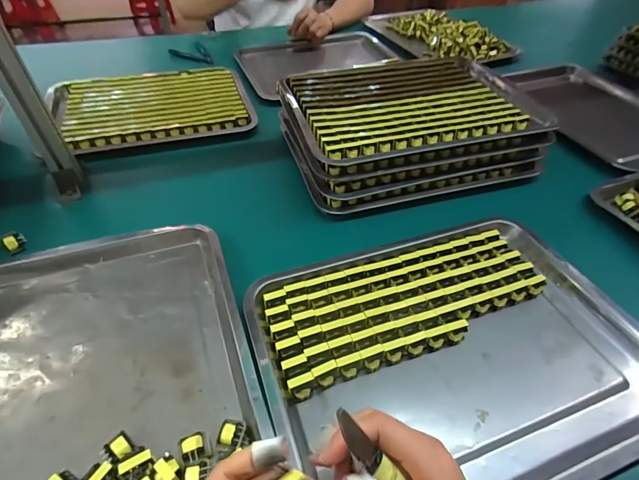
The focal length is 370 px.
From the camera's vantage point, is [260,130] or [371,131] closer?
[371,131]

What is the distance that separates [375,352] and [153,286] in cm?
27.5

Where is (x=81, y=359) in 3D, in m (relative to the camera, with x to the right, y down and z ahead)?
(-0.243, 0.122, 0.377)

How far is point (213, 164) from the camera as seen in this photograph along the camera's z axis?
2.195 feet

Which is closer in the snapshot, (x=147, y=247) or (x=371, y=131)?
(x=147, y=247)

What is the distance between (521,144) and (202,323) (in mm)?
547

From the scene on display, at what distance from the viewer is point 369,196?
0.561 metres

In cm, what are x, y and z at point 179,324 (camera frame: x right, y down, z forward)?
(-15.4, 9.3, 40.7)

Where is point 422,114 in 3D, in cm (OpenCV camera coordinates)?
(16.0, -19.5, 57.2)

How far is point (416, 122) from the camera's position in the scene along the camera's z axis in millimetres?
554

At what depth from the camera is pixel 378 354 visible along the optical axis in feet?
1.172

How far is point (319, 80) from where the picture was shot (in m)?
0.645

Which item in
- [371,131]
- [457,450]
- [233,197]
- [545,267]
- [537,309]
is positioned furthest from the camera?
[233,197]

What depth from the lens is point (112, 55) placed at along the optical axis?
942 mm

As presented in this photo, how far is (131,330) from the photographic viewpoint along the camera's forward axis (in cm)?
40.3

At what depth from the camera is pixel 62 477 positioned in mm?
286

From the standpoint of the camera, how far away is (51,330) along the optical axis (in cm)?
40.3

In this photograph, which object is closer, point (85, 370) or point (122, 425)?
point (122, 425)

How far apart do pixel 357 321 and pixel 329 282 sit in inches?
2.42

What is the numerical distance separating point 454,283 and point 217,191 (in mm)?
437

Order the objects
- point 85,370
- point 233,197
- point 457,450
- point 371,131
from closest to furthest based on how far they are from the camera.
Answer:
point 457,450
point 85,370
point 371,131
point 233,197

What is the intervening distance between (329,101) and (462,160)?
0.232 meters

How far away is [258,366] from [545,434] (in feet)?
0.892
